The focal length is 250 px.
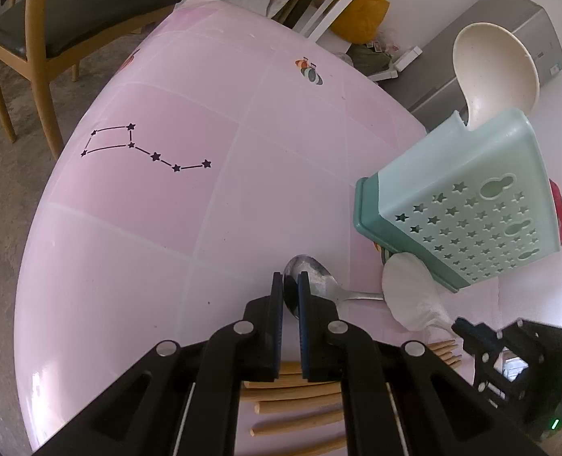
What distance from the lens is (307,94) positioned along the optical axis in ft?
0.731

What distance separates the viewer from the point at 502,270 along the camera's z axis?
0.547 ft

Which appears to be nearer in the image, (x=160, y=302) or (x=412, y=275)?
(x=160, y=302)

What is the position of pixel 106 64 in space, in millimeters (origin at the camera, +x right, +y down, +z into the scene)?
(-684, -617, 617)

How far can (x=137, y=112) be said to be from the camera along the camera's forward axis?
0.406 ft

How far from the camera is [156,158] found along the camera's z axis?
0.121m

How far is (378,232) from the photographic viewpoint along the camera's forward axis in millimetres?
175

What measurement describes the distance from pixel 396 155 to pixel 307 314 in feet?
0.844

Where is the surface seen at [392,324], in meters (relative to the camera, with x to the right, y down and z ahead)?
(0.084, 0.074, 0.166)

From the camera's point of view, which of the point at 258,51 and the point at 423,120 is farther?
the point at 423,120

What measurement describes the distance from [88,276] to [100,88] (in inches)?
34.90

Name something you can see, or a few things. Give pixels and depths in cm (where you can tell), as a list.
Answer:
- pink tablecloth (148,225): 10.8 cm
- cream ladle (492,72)

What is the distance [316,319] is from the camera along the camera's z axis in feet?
0.282

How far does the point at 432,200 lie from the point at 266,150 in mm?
115

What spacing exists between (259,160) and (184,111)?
0.200 feet

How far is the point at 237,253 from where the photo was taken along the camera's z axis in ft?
0.416

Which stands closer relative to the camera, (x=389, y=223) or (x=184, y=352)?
(x=184, y=352)

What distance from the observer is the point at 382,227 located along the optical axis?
0.170m
